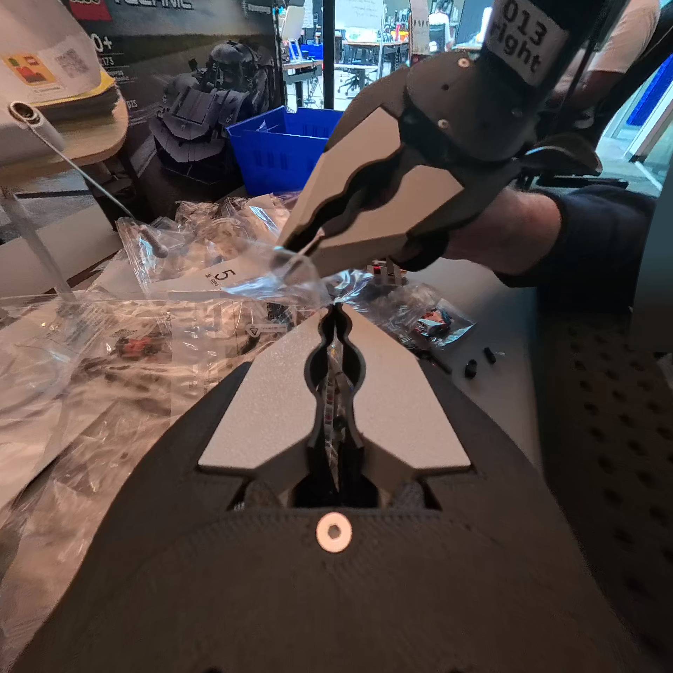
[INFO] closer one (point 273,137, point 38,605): point 38,605
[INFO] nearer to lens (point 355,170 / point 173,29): point 355,170
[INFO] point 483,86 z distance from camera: 15.0 centimetres
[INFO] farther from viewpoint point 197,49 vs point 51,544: point 197,49
